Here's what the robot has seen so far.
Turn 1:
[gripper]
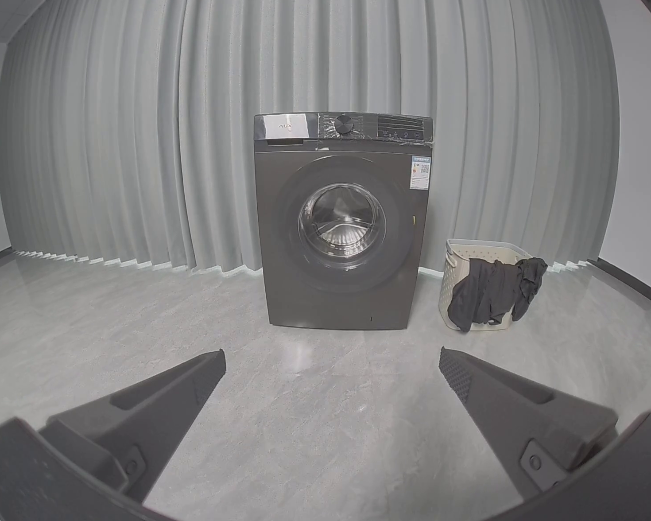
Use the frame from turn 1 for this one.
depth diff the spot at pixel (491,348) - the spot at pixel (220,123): -287 mm
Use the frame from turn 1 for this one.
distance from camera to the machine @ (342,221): 774 mm
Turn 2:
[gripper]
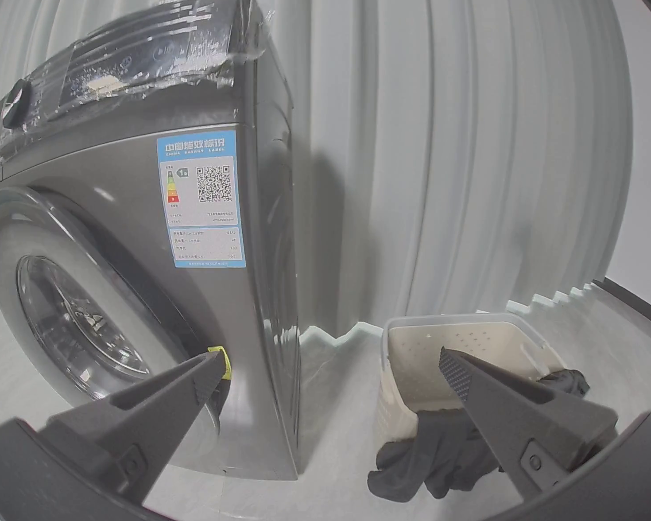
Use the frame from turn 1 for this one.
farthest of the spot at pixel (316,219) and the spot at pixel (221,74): the spot at pixel (221,74)
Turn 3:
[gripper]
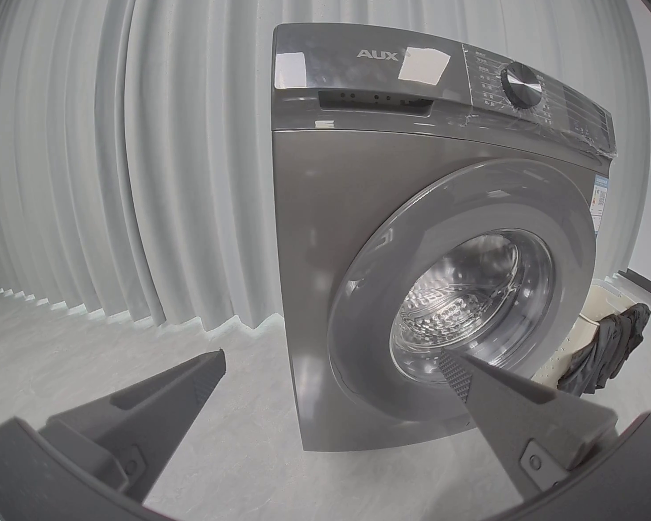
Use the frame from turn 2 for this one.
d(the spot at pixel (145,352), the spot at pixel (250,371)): 114 mm
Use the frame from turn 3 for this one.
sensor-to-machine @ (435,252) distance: 259 mm
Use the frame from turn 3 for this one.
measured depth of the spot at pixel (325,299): 298 mm
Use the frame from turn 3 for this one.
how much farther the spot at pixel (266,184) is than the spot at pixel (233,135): 115 mm
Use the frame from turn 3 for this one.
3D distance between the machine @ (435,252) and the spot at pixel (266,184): 660 mm
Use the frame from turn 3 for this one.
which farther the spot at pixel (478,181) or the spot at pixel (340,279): the spot at pixel (340,279)
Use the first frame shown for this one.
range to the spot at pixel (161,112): 1020 mm
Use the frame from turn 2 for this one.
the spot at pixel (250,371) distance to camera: 245 mm
